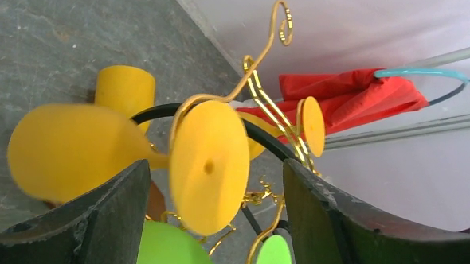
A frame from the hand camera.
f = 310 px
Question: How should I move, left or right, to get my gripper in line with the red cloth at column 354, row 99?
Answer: right

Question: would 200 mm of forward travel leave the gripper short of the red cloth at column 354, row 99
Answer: yes

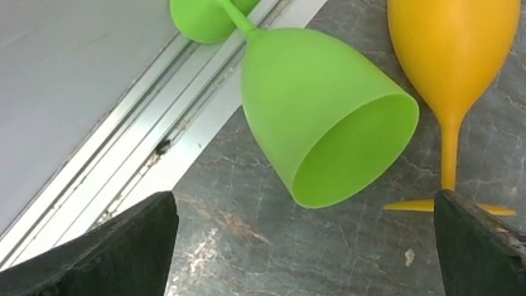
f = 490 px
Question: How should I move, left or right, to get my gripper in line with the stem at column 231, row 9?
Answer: left

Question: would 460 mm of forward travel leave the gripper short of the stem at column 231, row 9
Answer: no

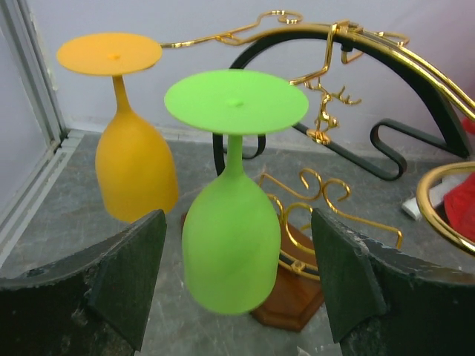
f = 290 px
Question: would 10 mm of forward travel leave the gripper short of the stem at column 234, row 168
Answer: yes

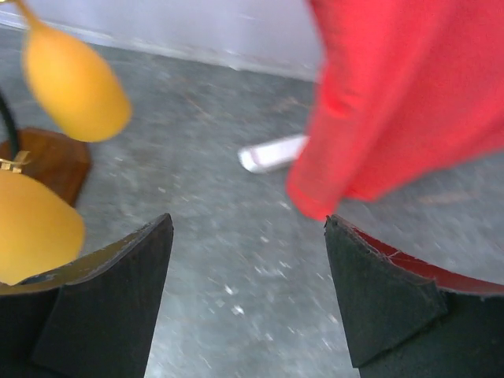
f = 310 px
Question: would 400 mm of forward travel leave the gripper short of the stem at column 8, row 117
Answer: no

